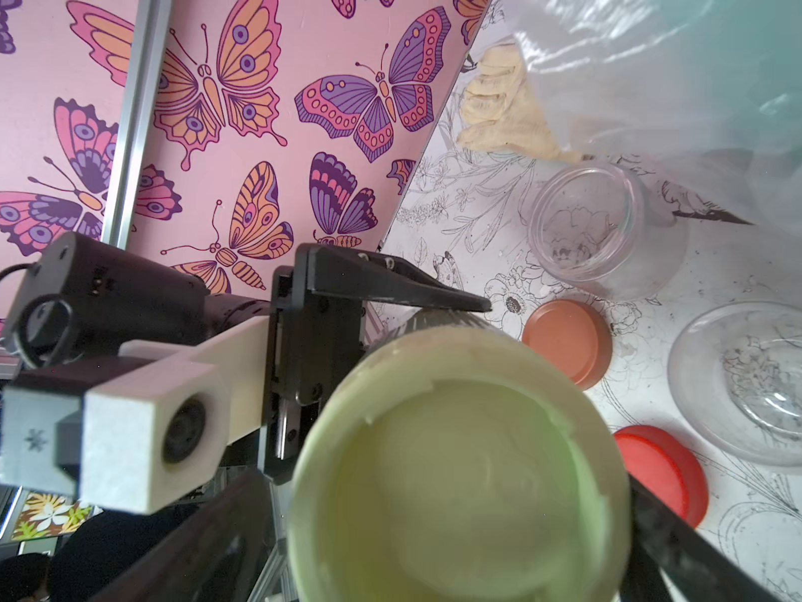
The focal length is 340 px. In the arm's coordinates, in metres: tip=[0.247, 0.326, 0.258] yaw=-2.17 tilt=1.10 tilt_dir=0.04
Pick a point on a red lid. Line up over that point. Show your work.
Red lid: at (660, 462)
Spot straight below the gripper: (432, 488)
Gap right in the image ≈ -0.014 m (measured parallel to the ground, though from here the point appears right of the landing spot)
Gap up in the image ≈ -0.007 m (measured parallel to the ground, though from here the point appears above the landing spot)
Image right, in the arm's axes = (cos(yaw), sin(yaw)) = (cos(-2.17), sin(-2.17)) = (-0.564, -0.826)
Image up, in the arm's axes = (-sin(yaw), cos(yaw)) = (0.826, -0.564)
Move = gap right × image right + gap up × image up = -0.014 × (-0.564, -0.826) + (-0.007) × (0.826, -0.564) = (0.002, 0.016) m
Goal = tip + move = (0.247, 0.326) + (0.002, 0.016) = (0.249, 0.342) m
Length of the move = √(0.002² + 0.016²) = 0.016 m
Lined up before the move (within 0.02 m)? 0.016 < 0.02, so yes
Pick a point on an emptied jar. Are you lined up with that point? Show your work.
Emptied jar: at (607, 241)
Spot straight below the gripper: (432, 488)
Gap right in the image ≈ 0.005 m
Gap up in the image ≈ 0.121 m
Image right, in the arm's axes = (cos(yaw), sin(yaw)) = (cos(-2.17), sin(-2.17)) = (-0.564, -0.826)
Image up, in the arm's axes = (-sin(yaw), cos(yaw)) = (0.826, -0.564)
Move = gap right × image right + gap up × image up = 0.005 × (-0.564, -0.826) + 0.121 × (0.826, -0.564) = (0.097, -0.072) m
Goal = tip + move = (0.247, 0.326) + (0.097, -0.072) = (0.344, 0.254) m
Length of the move = √(0.097² + (-0.072)²) = 0.121 m
Lined up (within 0.02 m)? 0.121 ≥ 0.02, so no
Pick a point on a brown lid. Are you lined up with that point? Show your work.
Brown lid: at (567, 331)
Spot straight below the gripper: (432, 488)
Gap right in the image ≈ -0.075 m (measured parallel to the ground, though from here the point appears right of the landing spot)
Gap up in the image ≈ 0.093 m
Image right, in the arm's axes = (cos(yaw), sin(yaw)) = (cos(-2.17), sin(-2.17)) = (-0.564, -0.826)
Image up, in the arm's axes = (-sin(yaw), cos(yaw)) = (0.826, -0.564)
Move = gap right × image right + gap up × image up = -0.075 × (-0.564, -0.826) + 0.093 × (0.826, -0.564) = (0.119, 0.009) m
Goal = tip + move = (0.247, 0.326) + (0.119, 0.009) = (0.366, 0.335) m
Length of the move = √(0.119² + 0.009²) = 0.119 m
Lined up (within 0.02 m)? 0.119 ≥ 0.02, so no
